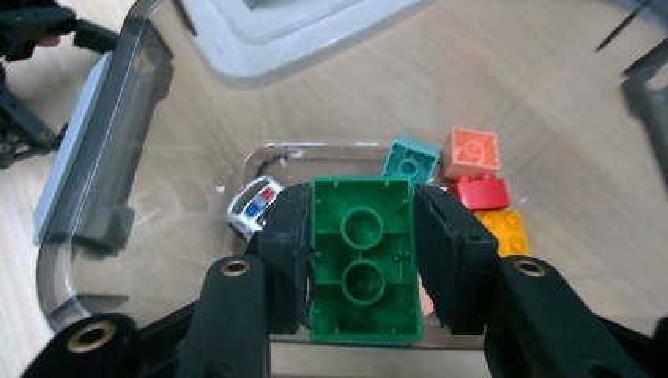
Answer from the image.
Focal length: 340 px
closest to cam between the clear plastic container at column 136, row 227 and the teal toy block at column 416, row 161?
clear plastic container

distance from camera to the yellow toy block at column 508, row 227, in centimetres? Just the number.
21.9

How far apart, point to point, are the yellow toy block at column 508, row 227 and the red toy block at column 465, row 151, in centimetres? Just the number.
5.7

